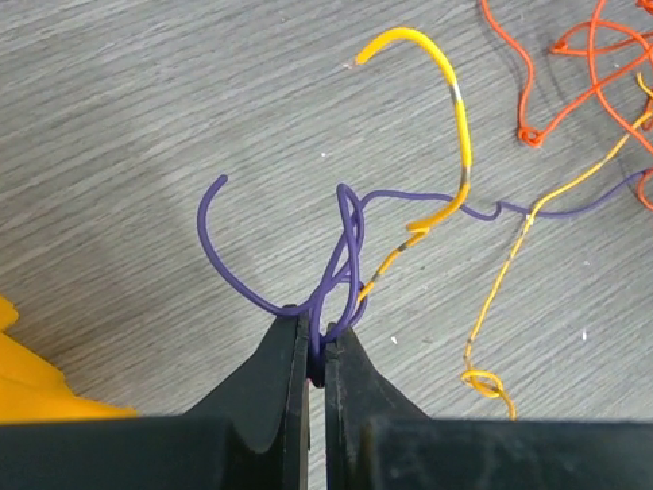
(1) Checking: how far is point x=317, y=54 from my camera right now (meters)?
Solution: 0.221
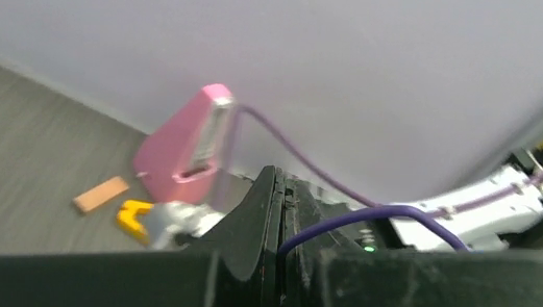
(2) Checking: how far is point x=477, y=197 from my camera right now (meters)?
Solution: 0.492
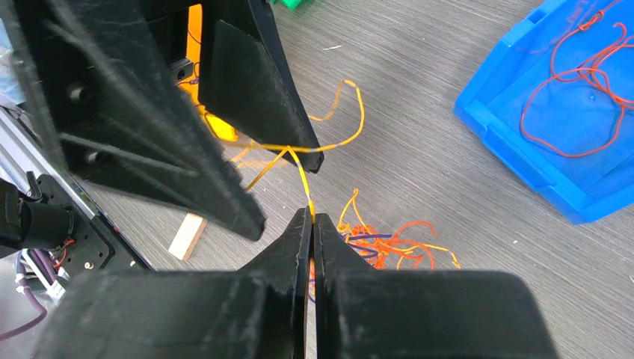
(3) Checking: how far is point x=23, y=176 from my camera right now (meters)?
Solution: 0.531
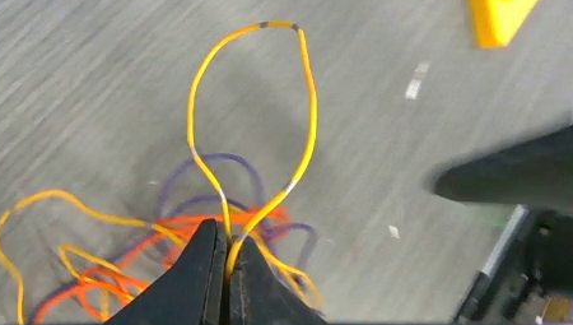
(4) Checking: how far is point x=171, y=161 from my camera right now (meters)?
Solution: 0.228
